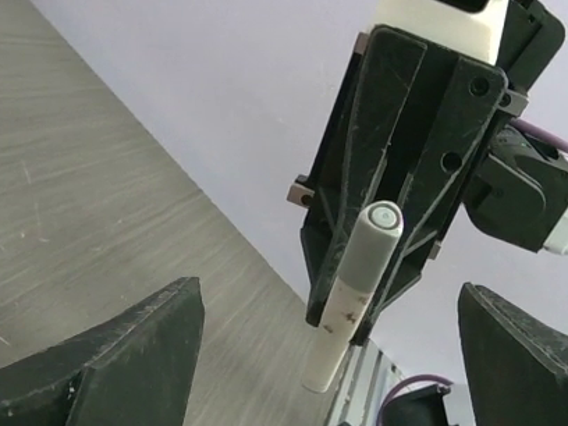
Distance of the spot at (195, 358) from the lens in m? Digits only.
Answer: 0.146
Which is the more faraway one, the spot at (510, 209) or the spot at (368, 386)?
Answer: spot at (368, 386)
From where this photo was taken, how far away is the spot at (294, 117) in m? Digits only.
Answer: 0.744
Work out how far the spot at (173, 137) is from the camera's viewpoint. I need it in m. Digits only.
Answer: 0.773
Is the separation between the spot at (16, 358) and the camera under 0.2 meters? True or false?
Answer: False.
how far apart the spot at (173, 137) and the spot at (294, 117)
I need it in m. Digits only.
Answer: 0.171
